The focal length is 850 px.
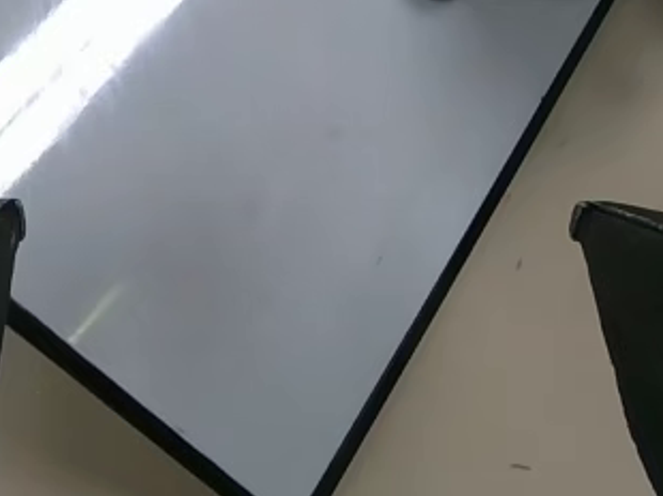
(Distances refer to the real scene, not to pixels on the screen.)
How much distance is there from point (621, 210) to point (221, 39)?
144 millimetres

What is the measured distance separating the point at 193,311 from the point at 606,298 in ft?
0.398

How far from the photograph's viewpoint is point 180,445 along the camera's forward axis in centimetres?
19.9

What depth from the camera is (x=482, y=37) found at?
262 millimetres

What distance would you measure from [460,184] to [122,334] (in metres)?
0.109

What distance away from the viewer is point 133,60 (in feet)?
0.670

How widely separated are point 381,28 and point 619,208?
158 millimetres

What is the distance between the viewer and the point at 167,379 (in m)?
0.199

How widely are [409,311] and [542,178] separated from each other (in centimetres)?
8.6

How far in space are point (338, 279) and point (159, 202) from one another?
53 mm

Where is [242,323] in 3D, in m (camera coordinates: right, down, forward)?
(-0.022, 0.019, 0.211)

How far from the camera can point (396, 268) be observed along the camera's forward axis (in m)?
0.236

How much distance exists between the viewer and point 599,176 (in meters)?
0.294

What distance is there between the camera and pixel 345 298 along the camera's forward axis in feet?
0.745

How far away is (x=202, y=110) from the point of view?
21.3 cm

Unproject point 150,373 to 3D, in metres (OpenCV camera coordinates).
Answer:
(-0.042, 0.029, 0.197)

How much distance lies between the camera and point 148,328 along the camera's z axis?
198 mm

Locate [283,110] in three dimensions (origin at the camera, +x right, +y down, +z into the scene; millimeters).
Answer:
(-13, -37, 226)
